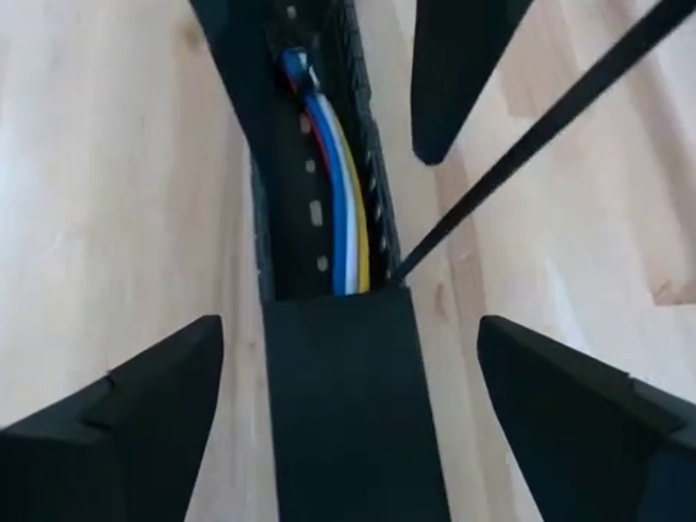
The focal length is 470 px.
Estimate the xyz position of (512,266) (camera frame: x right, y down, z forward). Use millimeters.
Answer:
(77, 2, 227)

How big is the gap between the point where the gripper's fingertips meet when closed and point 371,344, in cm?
5.0

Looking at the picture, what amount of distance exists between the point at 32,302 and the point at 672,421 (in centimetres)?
23.5

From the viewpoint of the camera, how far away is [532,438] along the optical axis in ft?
0.294

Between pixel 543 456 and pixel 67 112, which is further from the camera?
pixel 67 112

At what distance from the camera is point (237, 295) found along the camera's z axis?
213 mm

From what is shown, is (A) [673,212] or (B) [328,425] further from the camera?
(A) [673,212]

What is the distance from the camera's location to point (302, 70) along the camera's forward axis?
22.2 cm

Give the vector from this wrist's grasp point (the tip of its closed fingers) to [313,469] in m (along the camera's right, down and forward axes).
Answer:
(-0.014, 0.045, 0.034)

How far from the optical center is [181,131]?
0.238 metres

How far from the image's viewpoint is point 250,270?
0.709 ft

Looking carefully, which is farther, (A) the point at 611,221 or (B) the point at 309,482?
(A) the point at 611,221

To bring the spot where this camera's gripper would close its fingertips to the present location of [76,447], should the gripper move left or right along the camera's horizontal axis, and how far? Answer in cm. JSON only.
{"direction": "left", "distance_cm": 3.2}

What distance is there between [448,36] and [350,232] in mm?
93

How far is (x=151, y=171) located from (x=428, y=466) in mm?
184

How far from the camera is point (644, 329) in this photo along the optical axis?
8.63 inches

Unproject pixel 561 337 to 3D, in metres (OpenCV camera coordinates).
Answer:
(0.095, 0.034, 0.216)

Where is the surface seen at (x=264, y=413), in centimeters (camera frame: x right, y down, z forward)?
(-3.5, 6.4, 19.7)

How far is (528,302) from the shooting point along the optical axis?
0.725 ft

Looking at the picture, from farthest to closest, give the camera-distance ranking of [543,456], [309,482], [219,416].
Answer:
[219,416] > [309,482] > [543,456]

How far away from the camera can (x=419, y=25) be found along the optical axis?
131 millimetres

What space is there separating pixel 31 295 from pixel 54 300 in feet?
0.038

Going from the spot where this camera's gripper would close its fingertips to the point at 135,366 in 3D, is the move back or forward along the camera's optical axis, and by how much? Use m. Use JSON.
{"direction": "back", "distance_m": 0.034}

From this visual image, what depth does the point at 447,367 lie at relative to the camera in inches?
8.17

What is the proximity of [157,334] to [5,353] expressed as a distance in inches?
2.64

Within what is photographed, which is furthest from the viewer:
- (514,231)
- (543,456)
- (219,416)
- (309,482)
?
(514,231)

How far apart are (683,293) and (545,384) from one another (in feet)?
0.605
